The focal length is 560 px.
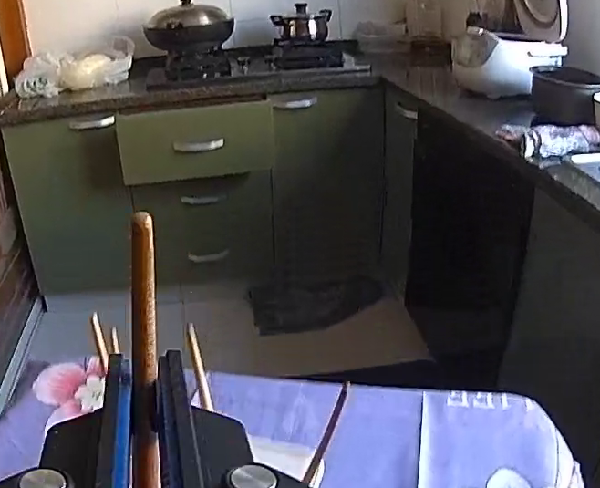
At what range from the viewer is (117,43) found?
196.3 centimetres

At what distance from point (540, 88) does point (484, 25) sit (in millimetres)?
635

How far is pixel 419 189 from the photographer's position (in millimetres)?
1628

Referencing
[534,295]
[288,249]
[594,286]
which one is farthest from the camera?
[288,249]

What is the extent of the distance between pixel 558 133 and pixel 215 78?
110.1 centimetres

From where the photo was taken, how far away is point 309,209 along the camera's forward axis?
76.99 inches

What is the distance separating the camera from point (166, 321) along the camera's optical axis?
196.9 centimetres

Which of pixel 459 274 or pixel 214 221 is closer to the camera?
pixel 459 274

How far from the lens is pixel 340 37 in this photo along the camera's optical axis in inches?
89.79

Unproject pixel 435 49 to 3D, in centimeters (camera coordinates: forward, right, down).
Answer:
(219.5, 59.7, -77.9)

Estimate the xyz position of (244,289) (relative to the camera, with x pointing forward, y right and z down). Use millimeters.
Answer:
(2121, -208, 172)

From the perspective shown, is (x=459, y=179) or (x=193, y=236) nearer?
(x=459, y=179)

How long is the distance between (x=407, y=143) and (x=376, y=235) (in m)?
0.455

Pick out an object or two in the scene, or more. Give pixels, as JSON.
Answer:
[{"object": "darker chopstick", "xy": [142, 368]}]

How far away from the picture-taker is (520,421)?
0.557m

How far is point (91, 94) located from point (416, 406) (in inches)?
61.85

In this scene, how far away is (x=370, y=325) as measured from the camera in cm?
194.9

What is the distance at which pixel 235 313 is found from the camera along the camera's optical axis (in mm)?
2023
